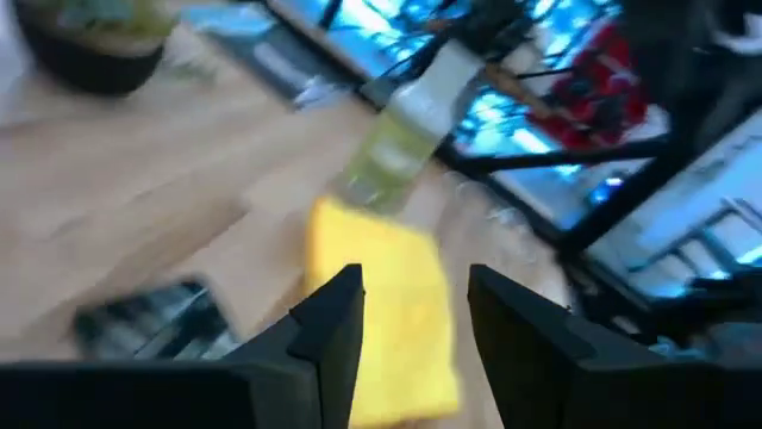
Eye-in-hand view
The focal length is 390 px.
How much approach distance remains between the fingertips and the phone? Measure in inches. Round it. 4in
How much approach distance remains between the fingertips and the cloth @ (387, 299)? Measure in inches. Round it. 8in
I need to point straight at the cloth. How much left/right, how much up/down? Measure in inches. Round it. 0in to the left, 5in down
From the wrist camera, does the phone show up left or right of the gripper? left
